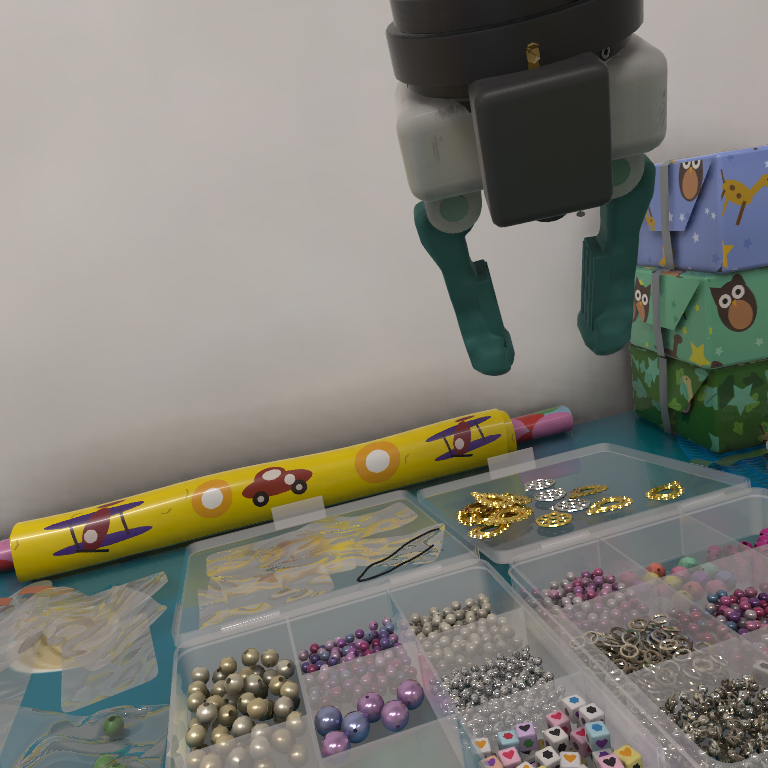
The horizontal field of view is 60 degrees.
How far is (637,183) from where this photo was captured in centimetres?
20.7

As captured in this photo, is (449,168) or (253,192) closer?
(449,168)

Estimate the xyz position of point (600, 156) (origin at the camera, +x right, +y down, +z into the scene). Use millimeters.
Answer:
(54, -57, 166)

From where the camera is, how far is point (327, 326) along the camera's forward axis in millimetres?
447

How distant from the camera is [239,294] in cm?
42.8

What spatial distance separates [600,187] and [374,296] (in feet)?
0.940

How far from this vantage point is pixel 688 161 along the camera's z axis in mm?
386

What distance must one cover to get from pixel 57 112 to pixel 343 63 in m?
0.171

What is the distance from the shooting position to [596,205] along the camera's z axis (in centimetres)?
17.5

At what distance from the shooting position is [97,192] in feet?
1.297

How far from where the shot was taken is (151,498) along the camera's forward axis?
1.308 feet

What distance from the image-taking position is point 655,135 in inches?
7.24

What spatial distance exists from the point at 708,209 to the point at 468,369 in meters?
0.182

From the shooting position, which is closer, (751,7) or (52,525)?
(52,525)

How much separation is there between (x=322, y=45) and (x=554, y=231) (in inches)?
7.79

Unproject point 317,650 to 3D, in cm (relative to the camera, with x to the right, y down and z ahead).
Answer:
(-2.7, 10.9, 27.4)

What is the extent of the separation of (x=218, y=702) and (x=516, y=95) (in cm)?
22.1

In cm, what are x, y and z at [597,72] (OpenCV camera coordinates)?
(4.9, -7.2, 15.5)

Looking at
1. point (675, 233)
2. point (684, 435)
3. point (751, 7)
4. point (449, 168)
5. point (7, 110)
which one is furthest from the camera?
point (751, 7)

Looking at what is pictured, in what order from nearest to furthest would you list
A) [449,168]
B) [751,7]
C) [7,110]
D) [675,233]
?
[449,168] < [7,110] < [675,233] < [751,7]

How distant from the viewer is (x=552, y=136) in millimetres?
163

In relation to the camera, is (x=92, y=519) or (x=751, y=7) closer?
(x=92, y=519)

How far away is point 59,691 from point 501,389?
0.328 meters
